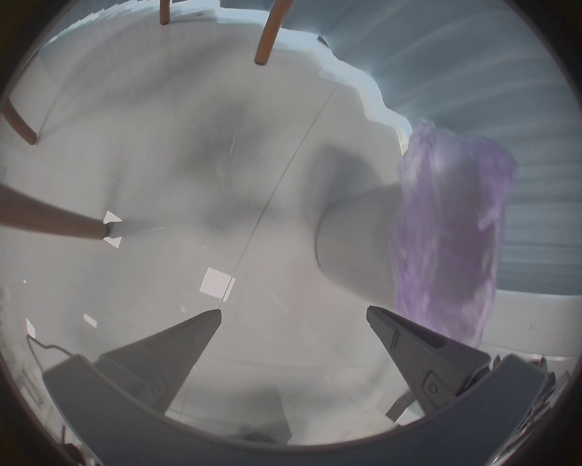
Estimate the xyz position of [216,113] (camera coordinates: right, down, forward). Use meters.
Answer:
(-0.118, -0.193, 0.201)

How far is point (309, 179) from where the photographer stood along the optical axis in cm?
27.0

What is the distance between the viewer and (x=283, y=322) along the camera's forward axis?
0.244 metres

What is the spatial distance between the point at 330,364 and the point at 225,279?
0.305 m

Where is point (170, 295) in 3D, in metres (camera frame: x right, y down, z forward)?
(-0.166, 0.085, 0.176)

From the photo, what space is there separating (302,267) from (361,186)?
22.0 centimetres

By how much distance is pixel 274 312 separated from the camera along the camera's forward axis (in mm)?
239

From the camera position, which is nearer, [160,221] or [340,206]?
[160,221]

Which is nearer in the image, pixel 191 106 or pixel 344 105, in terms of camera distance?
pixel 191 106

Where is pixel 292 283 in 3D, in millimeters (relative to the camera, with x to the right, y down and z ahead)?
(4, 83, 254)

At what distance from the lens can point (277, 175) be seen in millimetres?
244

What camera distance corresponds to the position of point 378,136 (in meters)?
0.360

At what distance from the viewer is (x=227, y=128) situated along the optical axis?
0.209m

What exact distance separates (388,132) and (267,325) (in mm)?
592

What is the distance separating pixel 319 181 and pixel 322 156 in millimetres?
54

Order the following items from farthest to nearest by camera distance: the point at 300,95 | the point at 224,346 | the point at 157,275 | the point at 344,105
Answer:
the point at 344,105, the point at 300,95, the point at 224,346, the point at 157,275

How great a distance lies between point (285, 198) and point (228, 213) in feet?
0.300

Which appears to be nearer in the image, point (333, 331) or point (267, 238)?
point (267, 238)

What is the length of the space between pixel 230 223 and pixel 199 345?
0.560 feet

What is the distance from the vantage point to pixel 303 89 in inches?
10.43

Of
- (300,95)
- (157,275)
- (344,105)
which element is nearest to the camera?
(157,275)

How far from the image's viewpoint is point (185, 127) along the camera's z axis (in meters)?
0.183

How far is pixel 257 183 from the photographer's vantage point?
0.231 m
